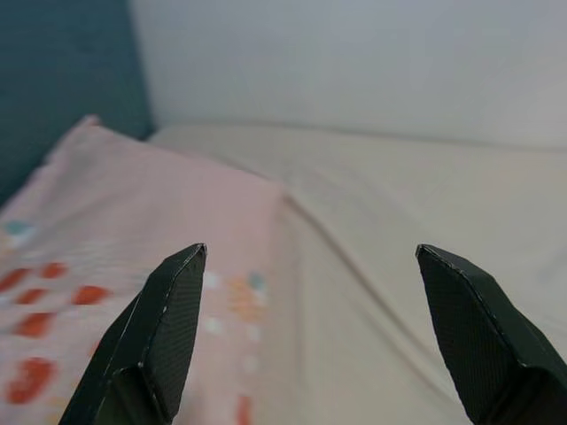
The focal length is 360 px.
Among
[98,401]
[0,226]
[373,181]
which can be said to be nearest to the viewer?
[98,401]

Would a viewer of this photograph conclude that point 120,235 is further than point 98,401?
Yes

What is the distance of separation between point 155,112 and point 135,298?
96.5 centimetres

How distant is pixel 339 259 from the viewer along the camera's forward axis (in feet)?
2.03

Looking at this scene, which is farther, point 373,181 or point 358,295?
point 373,181

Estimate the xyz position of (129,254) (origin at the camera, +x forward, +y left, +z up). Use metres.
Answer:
(0.430, 0.185, -0.055)

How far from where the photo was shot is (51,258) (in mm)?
401

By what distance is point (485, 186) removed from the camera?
0.82 m

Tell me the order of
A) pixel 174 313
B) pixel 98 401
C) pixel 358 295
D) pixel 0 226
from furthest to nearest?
pixel 358 295 → pixel 0 226 → pixel 174 313 → pixel 98 401

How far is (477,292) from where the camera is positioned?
80 mm

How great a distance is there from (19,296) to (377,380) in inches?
16.37

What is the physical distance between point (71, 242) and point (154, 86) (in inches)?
24.15

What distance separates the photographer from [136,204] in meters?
0.51

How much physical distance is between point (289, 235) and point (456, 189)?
1.364 ft

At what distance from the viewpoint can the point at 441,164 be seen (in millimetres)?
883

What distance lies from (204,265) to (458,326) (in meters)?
0.07

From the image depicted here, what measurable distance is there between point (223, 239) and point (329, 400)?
0.24 metres

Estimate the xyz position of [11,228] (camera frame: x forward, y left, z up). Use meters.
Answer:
(0.425, 0.323, -0.024)

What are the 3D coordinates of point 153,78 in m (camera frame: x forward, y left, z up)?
(0.909, 0.330, 0.331)

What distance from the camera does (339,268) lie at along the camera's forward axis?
0.60m

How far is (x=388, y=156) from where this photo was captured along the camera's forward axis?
35.44 inches

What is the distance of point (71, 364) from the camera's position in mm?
316

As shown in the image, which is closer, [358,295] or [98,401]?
[98,401]
